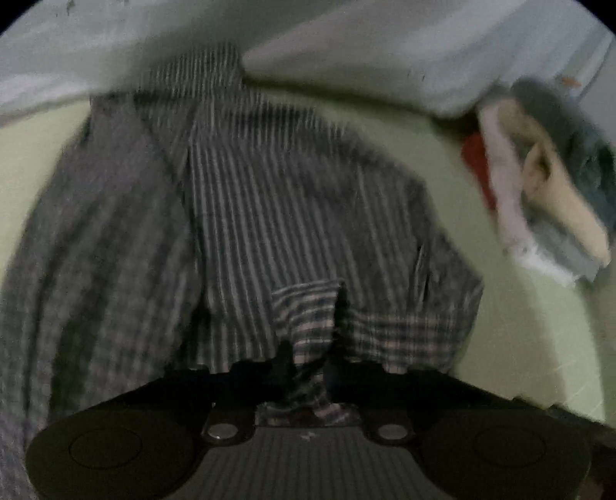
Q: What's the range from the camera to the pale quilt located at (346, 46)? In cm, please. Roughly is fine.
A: Estimated at 37 cm.
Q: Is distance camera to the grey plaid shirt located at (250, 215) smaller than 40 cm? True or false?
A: True.
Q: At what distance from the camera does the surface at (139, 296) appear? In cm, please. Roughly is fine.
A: Estimated at 17 cm.
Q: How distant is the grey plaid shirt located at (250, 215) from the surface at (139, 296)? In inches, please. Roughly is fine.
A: Looks like 4 in.
